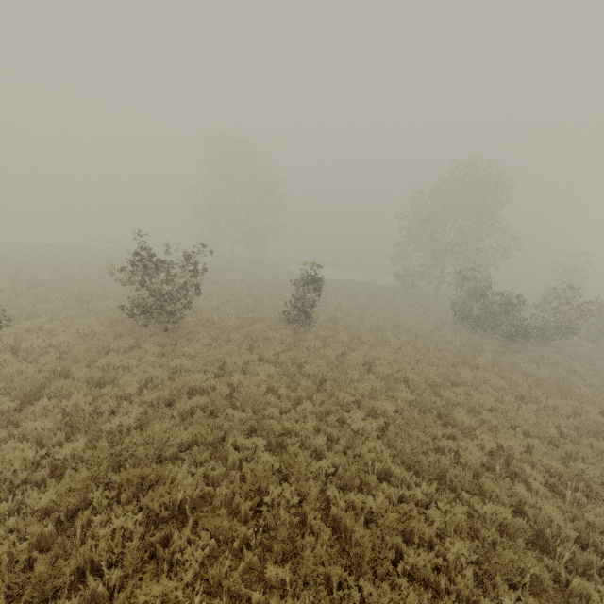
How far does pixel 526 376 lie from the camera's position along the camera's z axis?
13.9 metres

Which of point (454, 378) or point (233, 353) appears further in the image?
point (454, 378)

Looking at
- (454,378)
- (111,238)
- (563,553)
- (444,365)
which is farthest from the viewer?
(111,238)

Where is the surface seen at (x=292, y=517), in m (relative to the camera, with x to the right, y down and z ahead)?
(-0.16, 3.55, 4.98)

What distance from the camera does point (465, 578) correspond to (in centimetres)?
438

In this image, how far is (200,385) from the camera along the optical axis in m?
8.68

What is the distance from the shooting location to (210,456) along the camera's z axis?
6.46m

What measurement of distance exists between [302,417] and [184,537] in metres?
3.82

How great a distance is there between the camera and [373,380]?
10.1 metres

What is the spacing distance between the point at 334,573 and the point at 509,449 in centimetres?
597

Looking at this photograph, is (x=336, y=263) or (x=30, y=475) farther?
(x=336, y=263)

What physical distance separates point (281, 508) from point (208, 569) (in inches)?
50.2

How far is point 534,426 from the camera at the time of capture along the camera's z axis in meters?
8.98

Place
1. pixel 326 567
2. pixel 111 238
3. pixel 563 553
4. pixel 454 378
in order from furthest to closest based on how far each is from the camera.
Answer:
pixel 111 238 → pixel 454 378 → pixel 563 553 → pixel 326 567

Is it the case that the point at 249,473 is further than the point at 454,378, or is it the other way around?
the point at 454,378

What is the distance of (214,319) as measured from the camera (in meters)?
14.5

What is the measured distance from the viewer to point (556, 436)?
852cm

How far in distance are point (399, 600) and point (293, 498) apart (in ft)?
7.04

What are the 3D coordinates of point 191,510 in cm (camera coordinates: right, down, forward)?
(-190, 357, 518)

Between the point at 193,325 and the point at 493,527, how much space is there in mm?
12142

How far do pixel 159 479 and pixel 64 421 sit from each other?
10.8 feet
